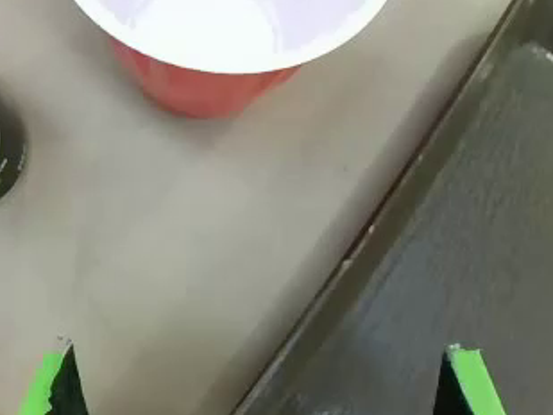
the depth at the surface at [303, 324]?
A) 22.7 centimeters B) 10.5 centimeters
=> A)
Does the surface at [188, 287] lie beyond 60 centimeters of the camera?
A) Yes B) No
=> B)
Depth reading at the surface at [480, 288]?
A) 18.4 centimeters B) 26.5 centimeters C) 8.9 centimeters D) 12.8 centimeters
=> B)
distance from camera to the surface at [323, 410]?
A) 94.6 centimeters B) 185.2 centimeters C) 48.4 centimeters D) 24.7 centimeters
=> D)
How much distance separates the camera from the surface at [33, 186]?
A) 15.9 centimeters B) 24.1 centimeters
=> B)
